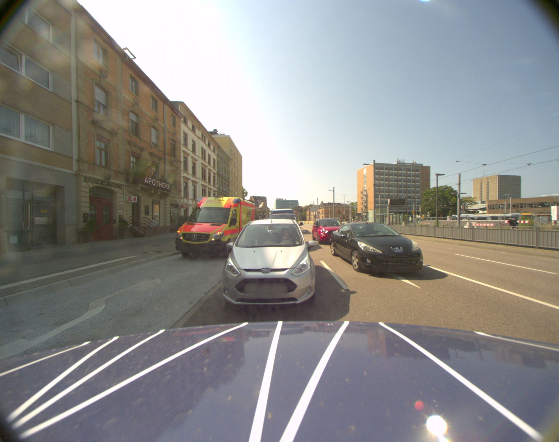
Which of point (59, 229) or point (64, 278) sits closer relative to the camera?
point (64, 278)

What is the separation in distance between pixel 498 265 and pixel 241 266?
920 centimetres

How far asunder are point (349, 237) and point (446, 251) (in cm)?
715

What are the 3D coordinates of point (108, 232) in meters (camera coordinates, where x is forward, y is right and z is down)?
(15.17, -13.29, 0.74)

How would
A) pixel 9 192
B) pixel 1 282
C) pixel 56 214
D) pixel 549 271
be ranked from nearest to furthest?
pixel 1 282 → pixel 549 271 → pixel 9 192 → pixel 56 214

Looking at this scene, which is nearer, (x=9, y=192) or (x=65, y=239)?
(x=9, y=192)

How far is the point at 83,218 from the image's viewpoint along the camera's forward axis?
42.3ft

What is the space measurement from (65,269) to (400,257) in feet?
31.8

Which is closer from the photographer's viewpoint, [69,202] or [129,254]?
[129,254]

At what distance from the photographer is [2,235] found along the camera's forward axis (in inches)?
366

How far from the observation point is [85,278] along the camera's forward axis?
4.94 m

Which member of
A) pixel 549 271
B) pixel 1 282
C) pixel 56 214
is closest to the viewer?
pixel 1 282

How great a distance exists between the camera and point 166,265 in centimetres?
704

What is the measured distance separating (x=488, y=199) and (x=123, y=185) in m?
89.7

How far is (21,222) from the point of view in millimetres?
10451

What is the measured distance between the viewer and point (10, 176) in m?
9.64

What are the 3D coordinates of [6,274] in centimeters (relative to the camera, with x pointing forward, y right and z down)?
(570, -794, 148)

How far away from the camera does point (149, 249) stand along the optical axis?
11.3 metres

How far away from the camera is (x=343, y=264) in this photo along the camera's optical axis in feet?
23.5

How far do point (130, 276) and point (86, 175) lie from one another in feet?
39.7

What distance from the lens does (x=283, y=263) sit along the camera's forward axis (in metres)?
3.45

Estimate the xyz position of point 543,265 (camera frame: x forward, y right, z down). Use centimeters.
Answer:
(692, 927, 150)

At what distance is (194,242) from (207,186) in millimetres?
28521
